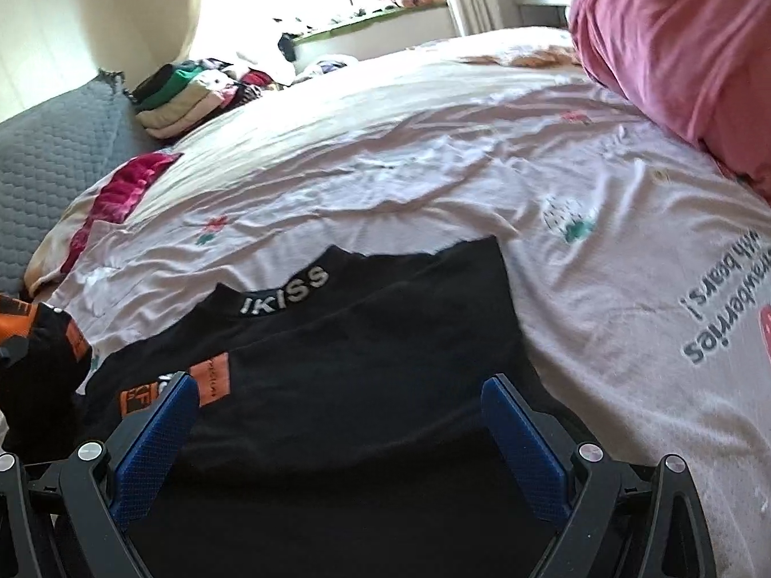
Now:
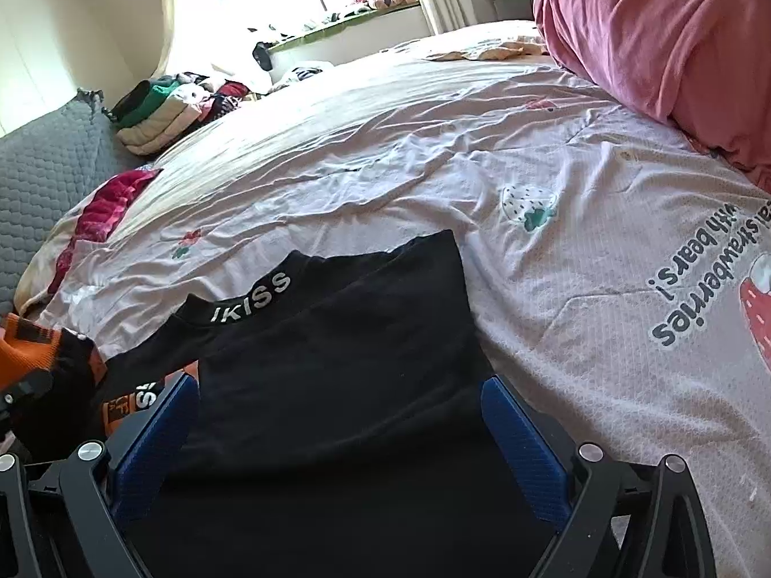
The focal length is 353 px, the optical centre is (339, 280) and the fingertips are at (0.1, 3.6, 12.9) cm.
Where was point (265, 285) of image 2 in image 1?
[302, 279]
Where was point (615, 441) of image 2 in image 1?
[653, 450]
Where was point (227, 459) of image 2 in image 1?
[261, 459]
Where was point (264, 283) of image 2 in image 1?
[300, 276]
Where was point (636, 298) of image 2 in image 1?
[669, 315]
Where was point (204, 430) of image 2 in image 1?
[233, 428]
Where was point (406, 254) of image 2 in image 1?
[451, 258]
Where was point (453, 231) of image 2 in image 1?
[497, 238]
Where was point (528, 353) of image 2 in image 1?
[572, 362]
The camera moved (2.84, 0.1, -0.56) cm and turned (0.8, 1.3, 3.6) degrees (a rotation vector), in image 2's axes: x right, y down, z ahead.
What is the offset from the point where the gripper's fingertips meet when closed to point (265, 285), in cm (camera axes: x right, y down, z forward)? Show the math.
In image 1: (302, 279)
Lens distortion: small
With the camera's turn undone = (302, 279) rotated by (-0.8, -1.3, -3.6) degrees = (294, 287)
Shift in x = 294 − 265 = 29 px
Pixels from centre = 294 − 339 = -45 px
Depth = (focal length × move right − pixels from centre × move ahead) / shift = (353 × 2.84 − (-45) × (-0.56)) / 29 = (1002.52 − 25.2) / 29 = 977.32 / 29 = 33.7 cm
Right of the camera ≈ -7.2 cm
Down from the camera ≈ 0.5 cm
From the fingertips = (right, down, depth) − fingertips = (-7.2, 0.5, 33.7) − (0.1, 3.6, 12.9) = (-7.3, -3.1, 20.8) cm
Would closing now pinch that exact spot? no
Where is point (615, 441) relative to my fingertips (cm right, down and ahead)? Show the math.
In image 1: (653, 450)
Lens distortion: too large to triangulate
Estimated depth ≈ 11.1 cm
Right of the camera ≈ 12.6 cm
Down from the camera ≈ 7.4 cm
From the fingertips = (right, down, depth) − fingertips = (12.6, 7.4, 11.1) − (0.1, 3.6, 12.9) = (12.5, 3.8, -1.8) cm
Would closing now pinch that exact spot? no
